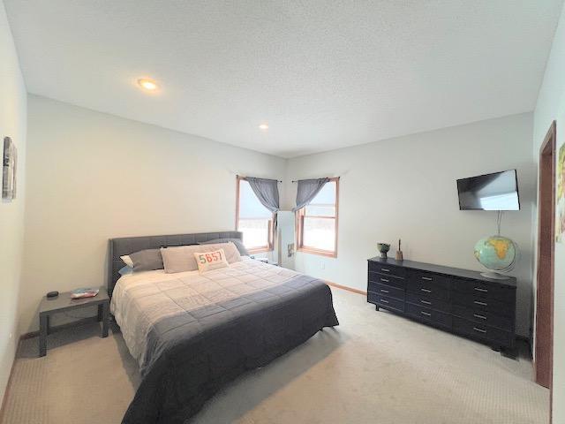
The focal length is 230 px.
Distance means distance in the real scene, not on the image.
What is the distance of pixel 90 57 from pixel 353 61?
209 cm

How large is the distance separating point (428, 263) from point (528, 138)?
1.85 metres

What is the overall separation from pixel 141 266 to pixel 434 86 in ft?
12.2

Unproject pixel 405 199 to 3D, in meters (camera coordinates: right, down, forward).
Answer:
(1.88, -0.19, 3.54)

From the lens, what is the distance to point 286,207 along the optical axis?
5227mm

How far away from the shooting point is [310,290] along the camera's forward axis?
8.42 feet

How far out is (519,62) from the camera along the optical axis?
5.82ft

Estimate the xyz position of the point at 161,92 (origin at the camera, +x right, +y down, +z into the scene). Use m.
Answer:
(-1.24, -1.22, 2.37)

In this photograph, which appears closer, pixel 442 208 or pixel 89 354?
pixel 89 354

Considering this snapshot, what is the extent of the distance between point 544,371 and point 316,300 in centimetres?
198

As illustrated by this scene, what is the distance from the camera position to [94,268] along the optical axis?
9.52ft

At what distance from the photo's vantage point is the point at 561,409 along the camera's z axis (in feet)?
3.68

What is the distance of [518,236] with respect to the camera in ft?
8.81

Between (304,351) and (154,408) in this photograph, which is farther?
(304,351)

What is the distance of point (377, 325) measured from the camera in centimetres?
298

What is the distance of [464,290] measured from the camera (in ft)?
8.71

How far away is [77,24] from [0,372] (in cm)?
237

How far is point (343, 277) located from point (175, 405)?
3.34 m

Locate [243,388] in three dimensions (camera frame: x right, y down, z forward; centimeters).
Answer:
(-32, 144, 191)

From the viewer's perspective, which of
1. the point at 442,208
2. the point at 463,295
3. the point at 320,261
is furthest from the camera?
the point at 320,261

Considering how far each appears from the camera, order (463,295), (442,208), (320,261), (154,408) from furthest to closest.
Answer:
(320,261) → (442,208) → (463,295) → (154,408)

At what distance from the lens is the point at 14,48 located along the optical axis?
1709 millimetres

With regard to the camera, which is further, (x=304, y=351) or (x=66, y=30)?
(x=304, y=351)
